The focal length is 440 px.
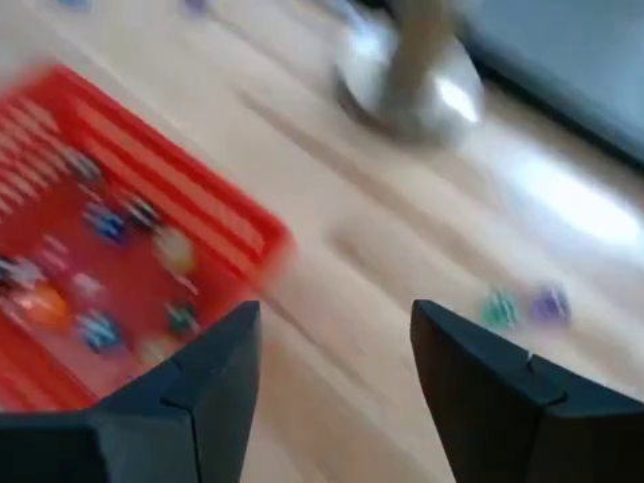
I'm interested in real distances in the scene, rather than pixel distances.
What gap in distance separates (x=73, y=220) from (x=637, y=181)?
35.2 centimetres

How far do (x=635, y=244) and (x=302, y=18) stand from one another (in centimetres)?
27.4

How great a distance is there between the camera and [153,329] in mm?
203

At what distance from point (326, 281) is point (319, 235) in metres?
0.027

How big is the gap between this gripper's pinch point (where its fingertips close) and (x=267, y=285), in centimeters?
12.0

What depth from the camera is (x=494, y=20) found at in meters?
0.363

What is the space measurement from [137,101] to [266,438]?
0.213m

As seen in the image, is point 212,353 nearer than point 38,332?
Yes

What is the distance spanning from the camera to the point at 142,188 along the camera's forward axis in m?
0.225

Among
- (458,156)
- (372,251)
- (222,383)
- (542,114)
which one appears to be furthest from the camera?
(542,114)

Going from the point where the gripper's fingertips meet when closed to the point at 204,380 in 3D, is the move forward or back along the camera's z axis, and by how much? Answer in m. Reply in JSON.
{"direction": "back", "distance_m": 0.045}

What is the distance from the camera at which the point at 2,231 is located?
212 millimetres

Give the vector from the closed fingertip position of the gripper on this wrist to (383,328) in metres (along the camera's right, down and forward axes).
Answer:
(0.026, 0.026, 0.114)

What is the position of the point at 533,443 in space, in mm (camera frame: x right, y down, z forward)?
(29, 28, 61)

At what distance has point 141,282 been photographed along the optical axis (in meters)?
0.212

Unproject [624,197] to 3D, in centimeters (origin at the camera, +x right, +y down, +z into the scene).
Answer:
(19.7, -2.8, 29.0)

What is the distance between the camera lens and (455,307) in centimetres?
23.5

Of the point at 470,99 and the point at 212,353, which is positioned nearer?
the point at 212,353

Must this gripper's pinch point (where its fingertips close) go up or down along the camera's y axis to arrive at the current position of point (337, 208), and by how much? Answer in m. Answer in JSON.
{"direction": "up", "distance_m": 0.037}

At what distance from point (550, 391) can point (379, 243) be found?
0.184 metres

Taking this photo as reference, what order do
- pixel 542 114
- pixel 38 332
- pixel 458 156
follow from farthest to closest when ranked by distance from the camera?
pixel 542 114
pixel 458 156
pixel 38 332

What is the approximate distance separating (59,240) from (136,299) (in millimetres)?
53

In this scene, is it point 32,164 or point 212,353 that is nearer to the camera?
point 212,353

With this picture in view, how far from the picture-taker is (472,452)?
7.7 cm

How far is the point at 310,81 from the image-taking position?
0.298 m

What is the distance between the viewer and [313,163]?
26.5cm

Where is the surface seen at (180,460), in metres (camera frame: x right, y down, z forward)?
(-0.018, 0.027, 0.053)
